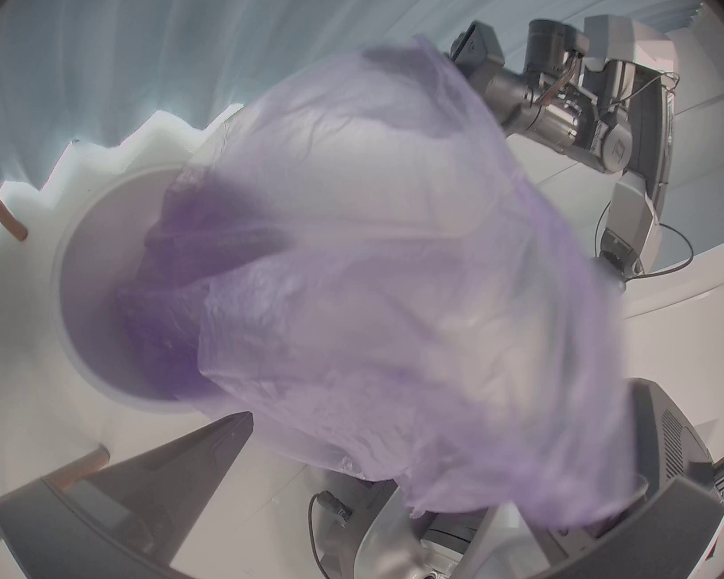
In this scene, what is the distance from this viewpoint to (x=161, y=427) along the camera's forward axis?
26.0 cm

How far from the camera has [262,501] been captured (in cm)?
31.2

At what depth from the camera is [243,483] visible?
31.1 centimetres

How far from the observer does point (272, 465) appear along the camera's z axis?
0.35 metres

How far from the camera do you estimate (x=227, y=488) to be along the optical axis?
29.9 centimetres

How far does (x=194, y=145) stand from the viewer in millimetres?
449
